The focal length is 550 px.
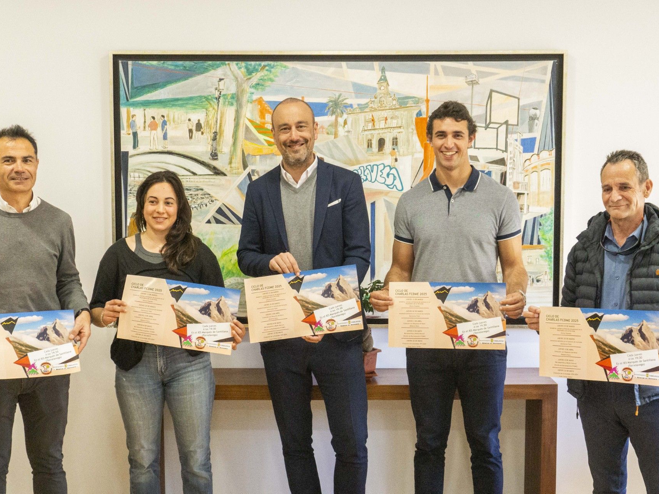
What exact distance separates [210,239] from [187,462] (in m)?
1.18

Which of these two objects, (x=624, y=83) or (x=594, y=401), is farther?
(x=624, y=83)

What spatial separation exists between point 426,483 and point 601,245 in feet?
3.85

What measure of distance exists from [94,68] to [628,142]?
113 inches

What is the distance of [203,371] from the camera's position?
2178mm

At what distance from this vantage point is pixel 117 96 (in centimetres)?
286

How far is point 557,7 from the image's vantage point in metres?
2.91

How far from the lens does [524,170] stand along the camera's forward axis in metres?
2.89

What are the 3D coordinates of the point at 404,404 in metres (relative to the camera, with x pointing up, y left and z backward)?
(-0.87, -0.42, -3.05)

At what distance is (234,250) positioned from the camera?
9.63 ft

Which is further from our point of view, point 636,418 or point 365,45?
point 365,45

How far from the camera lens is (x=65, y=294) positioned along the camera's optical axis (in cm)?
229

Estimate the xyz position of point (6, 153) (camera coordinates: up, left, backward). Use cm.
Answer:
(37, 127, -215)

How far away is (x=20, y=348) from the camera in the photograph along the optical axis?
2060 millimetres

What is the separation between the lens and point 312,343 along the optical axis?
2.19 metres

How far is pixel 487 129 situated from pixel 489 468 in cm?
166

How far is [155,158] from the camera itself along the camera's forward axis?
9.45 ft

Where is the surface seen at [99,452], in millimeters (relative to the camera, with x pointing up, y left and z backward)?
(-1136, 1269, -3023)

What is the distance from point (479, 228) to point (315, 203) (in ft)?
2.15

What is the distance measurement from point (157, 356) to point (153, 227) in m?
0.50

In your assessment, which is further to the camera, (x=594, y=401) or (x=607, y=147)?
(x=607, y=147)
